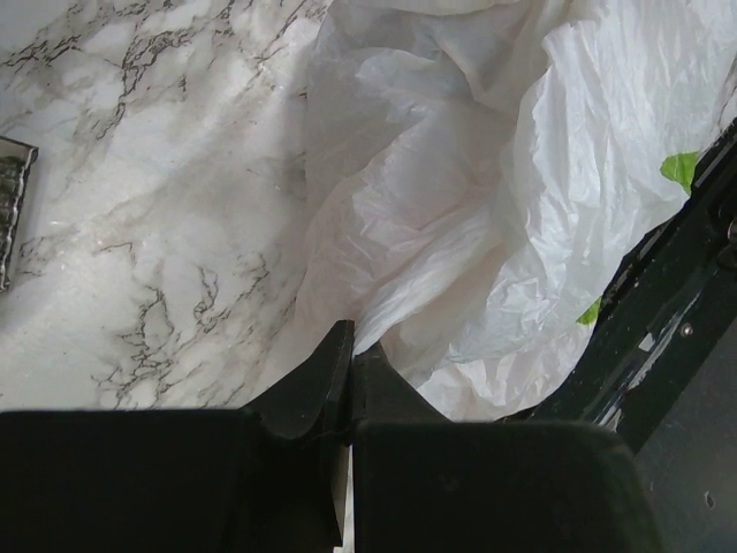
[INFO] camera depth of pixel (67, 239): 8.4 inches
[INFO] larger camera distance pixel (91, 46) or pixel (317, 33): pixel (317, 33)
[INFO] distance camera to pixel (463, 45): 6.6 inches
[INFO] farther from camera (pixel (204, 160) vs pixel (568, 292)): pixel (204, 160)
[INFO] pixel (71, 191) distance from viewpoint: 8.3 inches
[INFO] d(pixel (67, 239), pixel (91, 46)): 3.5 inches
